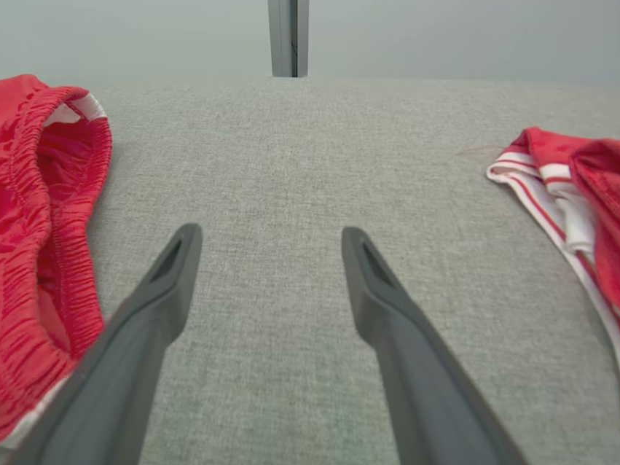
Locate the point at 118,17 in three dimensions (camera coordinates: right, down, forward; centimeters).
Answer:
(-33.0, -37.1, 56.4)

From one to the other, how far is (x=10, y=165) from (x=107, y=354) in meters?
0.155

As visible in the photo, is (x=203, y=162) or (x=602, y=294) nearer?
(x=602, y=294)

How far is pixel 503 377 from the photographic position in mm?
133

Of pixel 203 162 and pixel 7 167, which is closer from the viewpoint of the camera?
pixel 7 167

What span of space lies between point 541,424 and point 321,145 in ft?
0.577

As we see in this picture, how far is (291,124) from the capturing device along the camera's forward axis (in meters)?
0.255

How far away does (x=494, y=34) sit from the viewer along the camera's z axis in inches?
21.90

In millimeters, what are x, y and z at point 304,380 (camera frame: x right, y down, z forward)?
(-3, 52, 129)

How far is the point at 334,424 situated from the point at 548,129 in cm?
25.0

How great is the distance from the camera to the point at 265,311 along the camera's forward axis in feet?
0.479

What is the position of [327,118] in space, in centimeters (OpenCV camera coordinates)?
(1.2, -8.5, 26.3)

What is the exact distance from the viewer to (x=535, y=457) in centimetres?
11.7

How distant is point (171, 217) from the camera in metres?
0.182

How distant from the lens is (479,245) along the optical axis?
175 millimetres

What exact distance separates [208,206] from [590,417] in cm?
17.7

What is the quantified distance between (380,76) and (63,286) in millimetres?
595

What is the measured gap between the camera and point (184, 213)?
0.603ft

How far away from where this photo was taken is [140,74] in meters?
0.632

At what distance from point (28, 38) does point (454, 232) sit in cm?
80.9

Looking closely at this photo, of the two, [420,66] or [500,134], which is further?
[420,66]

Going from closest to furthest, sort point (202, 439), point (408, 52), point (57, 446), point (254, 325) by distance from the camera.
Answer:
point (57, 446)
point (202, 439)
point (254, 325)
point (408, 52)

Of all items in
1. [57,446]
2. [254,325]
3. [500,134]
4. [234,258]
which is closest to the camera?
[57,446]
